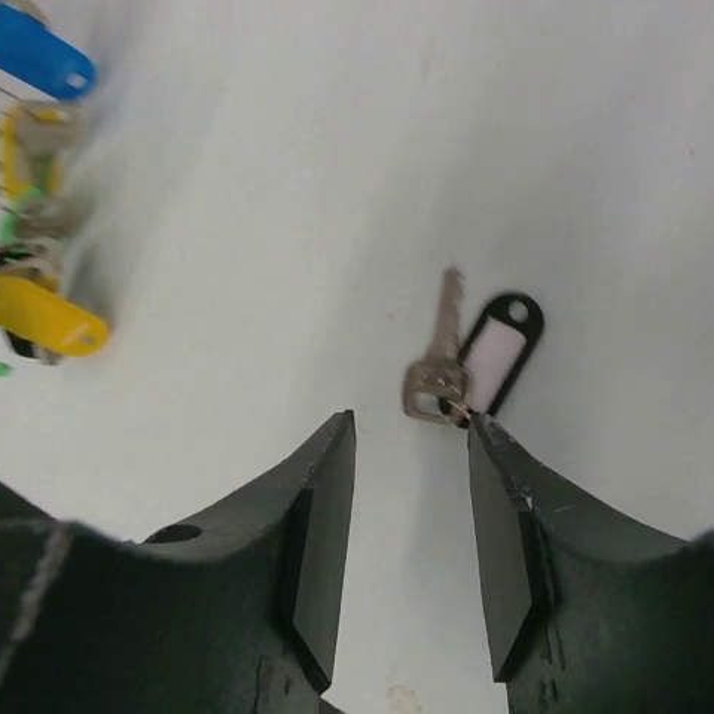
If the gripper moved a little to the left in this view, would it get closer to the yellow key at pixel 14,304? Yes.
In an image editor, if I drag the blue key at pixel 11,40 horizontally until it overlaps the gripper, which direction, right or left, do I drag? Right.
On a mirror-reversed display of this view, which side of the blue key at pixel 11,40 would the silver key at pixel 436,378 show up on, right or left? Left.
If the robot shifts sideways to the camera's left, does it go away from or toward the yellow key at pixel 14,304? Toward.
